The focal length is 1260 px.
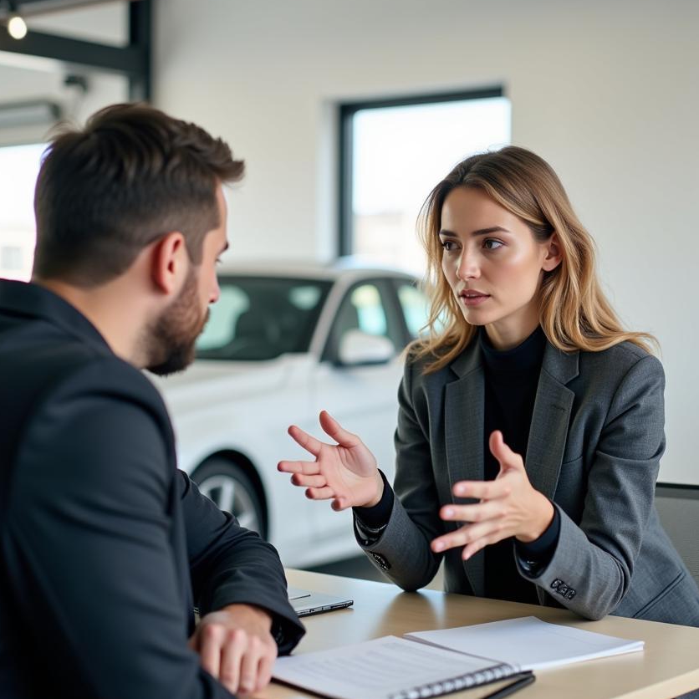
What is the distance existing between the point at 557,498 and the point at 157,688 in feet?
3.94

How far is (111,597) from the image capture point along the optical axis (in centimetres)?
127

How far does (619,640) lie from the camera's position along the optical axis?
6.02ft

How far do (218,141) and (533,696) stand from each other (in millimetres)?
802

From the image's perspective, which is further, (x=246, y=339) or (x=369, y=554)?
(x=246, y=339)

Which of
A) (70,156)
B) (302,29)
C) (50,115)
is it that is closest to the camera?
(70,156)

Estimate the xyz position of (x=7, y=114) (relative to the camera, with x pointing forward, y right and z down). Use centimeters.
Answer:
(1024, -278, -192)

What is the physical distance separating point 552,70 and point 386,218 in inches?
66.6

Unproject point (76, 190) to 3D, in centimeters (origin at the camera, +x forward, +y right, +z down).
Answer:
(151, -33, -19)

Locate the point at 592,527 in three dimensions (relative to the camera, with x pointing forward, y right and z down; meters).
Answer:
(2.18, 0.42, 0.31)

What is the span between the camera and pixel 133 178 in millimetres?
1510

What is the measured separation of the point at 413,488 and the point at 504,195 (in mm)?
615

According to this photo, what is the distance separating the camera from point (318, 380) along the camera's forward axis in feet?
18.5

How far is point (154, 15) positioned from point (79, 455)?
8.21 m

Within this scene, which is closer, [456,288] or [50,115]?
[456,288]

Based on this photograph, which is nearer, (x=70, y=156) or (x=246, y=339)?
(x=70, y=156)

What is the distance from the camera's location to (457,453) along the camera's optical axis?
248cm

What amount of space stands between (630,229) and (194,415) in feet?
9.29

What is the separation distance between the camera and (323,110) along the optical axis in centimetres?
817

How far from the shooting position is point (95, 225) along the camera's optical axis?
150 centimetres

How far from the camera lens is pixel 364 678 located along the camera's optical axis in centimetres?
159

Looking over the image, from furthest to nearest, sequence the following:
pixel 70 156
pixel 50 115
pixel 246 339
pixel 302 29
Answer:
pixel 50 115 → pixel 302 29 → pixel 246 339 → pixel 70 156

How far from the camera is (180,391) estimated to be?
16.7 ft
